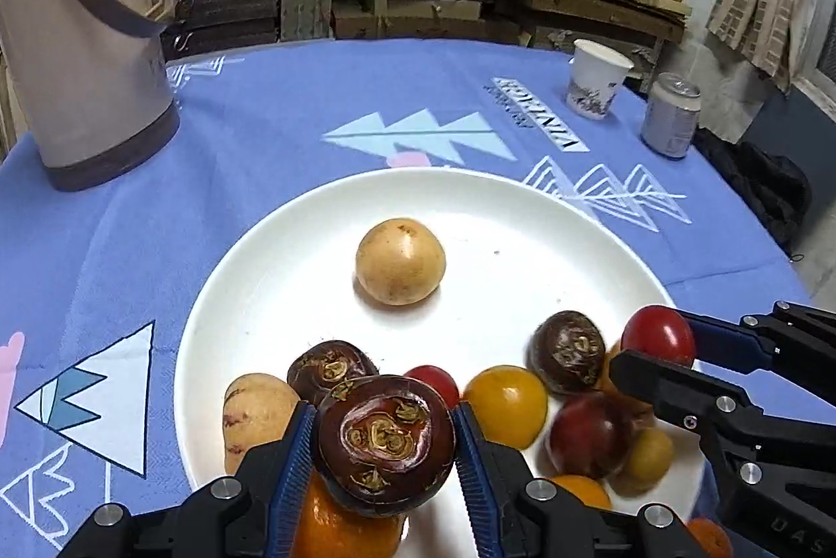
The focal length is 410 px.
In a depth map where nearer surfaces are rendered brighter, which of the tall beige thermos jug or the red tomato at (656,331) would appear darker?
The tall beige thermos jug
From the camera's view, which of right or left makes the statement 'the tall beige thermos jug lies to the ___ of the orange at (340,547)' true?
Left
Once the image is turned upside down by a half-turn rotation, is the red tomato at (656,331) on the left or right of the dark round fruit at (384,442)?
Left
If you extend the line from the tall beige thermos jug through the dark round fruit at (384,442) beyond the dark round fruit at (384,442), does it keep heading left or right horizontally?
Right
